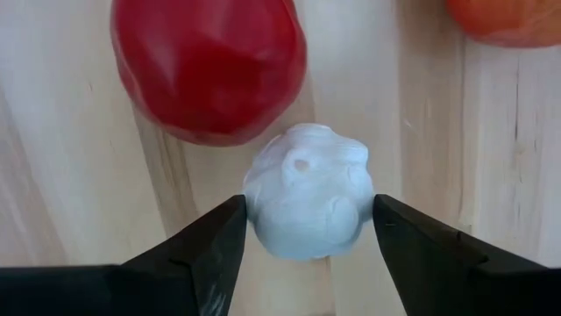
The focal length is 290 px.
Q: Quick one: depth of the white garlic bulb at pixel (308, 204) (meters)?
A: 0.099 m
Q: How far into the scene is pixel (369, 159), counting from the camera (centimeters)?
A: 15.2 cm
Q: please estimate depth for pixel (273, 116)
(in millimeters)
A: 103 mm
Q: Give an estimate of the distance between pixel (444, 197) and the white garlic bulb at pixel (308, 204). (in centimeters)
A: 10.3 cm
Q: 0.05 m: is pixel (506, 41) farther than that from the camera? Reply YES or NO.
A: YES
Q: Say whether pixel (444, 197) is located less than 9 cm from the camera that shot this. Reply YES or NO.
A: NO
